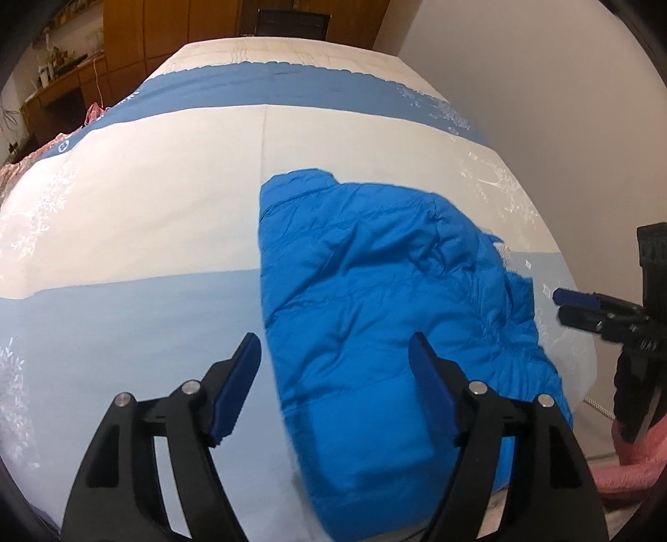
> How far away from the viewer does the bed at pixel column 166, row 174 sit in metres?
about 0.274 m
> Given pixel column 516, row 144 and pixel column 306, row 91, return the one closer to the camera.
pixel column 306, row 91
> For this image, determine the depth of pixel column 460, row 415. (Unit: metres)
about 0.062 m
